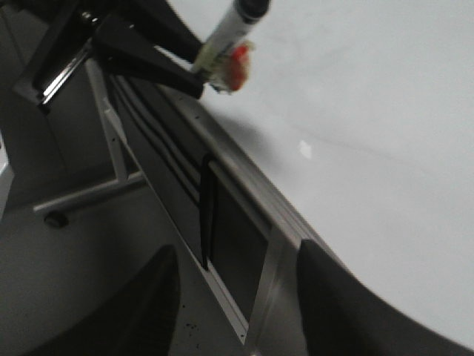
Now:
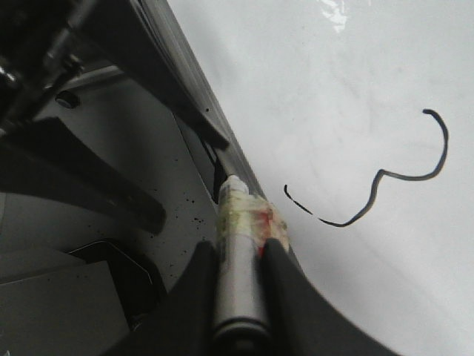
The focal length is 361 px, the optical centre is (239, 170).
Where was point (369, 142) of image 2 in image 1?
[300, 65]
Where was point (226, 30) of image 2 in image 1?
hidden
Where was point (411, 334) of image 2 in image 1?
[367, 187]
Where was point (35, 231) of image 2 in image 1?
out of view
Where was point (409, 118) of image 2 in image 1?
[322, 38]
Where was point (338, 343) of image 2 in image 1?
on the gripper
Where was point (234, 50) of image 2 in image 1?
hidden
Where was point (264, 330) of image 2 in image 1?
on the gripper
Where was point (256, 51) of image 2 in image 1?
hidden
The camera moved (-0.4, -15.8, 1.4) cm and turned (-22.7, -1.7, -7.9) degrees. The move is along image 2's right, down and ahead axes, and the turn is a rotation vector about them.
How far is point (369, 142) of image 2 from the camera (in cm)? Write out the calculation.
Match in image 1: (300, 65)
Lens distortion: small
Corrected for the turn = (300, 65) rotated by (22.7, 1.7, 7.9) degrees = (355, -109)
Parallax in y = -109 − 142 = -251 px
Pixels from centre = -109 − 170 = -279 px
Depth = (focal length × move down − pixels from centre × move ahead) ÷ parallax = (361 × (-15.8) − (-279) × 1.4) ÷ (-251) = (-5703.8 − (-390.6)) ÷ (-251) = -5313.2 ÷ (-251) = 21.2 cm
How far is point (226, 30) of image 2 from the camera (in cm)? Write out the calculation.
Match in image 1: hidden, so can't triangulate
Estimated depth ≈ 27.2 cm
